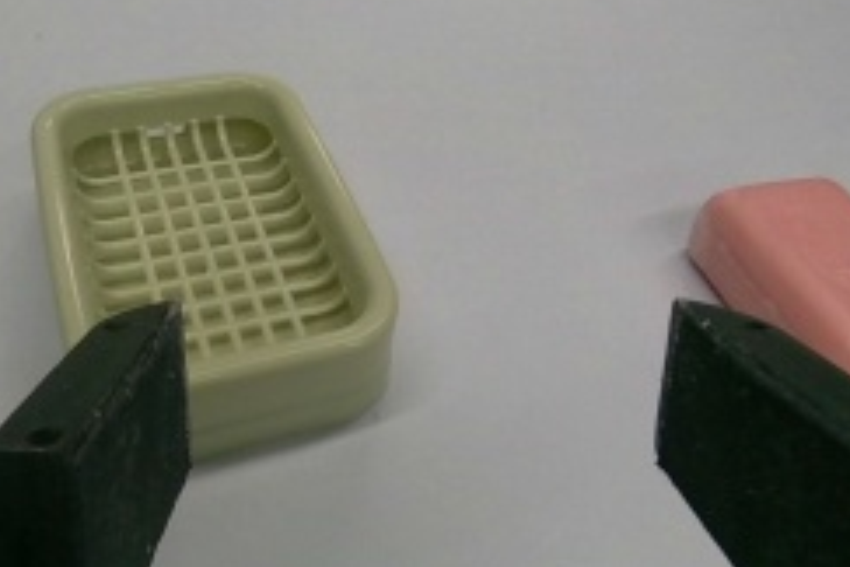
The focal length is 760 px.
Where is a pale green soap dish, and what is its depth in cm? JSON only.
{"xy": [201, 211], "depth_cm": 23.4}
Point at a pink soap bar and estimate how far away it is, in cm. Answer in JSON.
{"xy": [802, 264], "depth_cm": 22.8}
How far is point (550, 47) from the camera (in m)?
0.350
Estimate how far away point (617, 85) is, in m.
0.335
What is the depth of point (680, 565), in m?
0.191
